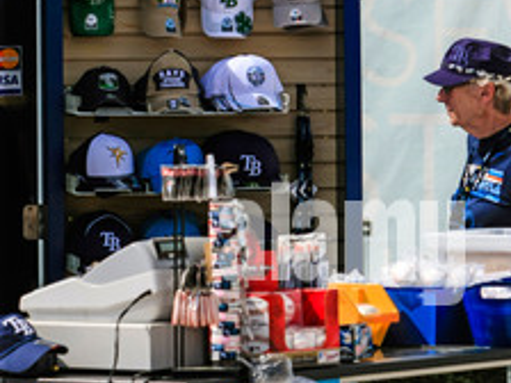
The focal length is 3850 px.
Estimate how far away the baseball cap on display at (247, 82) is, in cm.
1538.1
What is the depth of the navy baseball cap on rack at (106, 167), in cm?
1519.1
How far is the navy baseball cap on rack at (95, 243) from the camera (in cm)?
1518.4
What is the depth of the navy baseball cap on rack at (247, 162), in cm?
1547.3
